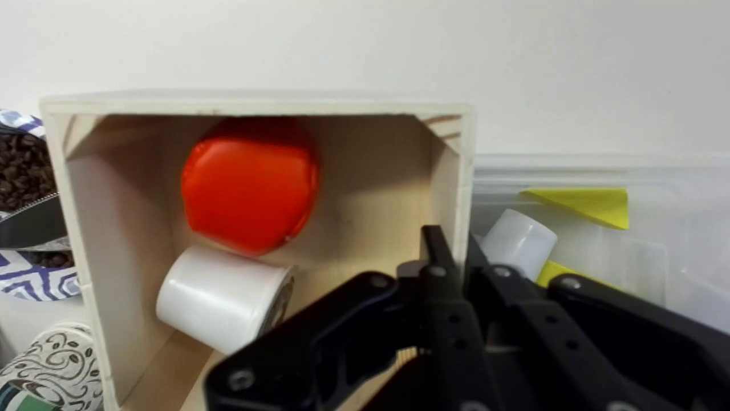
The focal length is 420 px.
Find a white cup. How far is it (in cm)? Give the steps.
Position in the image: (224, 295)
Endpoints: (161, 287), (277, 315)
Size in pixels = sqrt((277 - 161)^2 + (315 - 287)^2) = 119 px
Real size: about 4.6 cm
Depth = focal length * real size / size in pixels = 420 * 4.6 / 119 = 16.2 cm
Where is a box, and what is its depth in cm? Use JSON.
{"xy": [396, 146], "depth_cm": 18.0}
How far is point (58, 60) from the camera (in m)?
0.314
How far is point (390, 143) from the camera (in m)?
0.179
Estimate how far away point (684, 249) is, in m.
0.291
